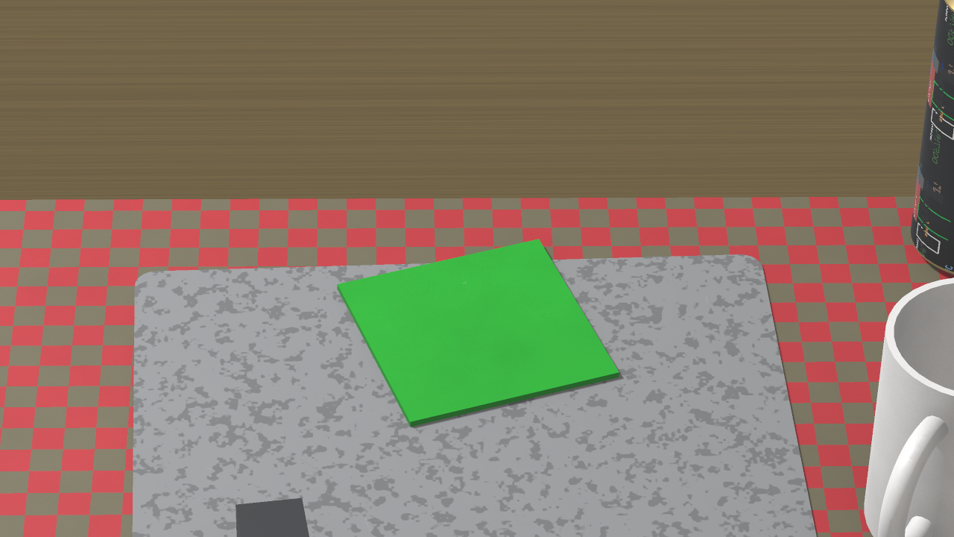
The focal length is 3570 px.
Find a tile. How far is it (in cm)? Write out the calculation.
Location: (476, 332)
Edges: (372, 355), (579, 306)
Size in pixels = √((579 - 372)² + (355 - 306)²) = 213 px
Actual size ≈ 8.9 cm
Distance = focal length × actual size / size in pixels = 3570 × 8.9 / 213 = 149.2 cm
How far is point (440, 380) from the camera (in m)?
1.422
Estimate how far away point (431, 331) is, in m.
1.444
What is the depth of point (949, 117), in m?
1.434
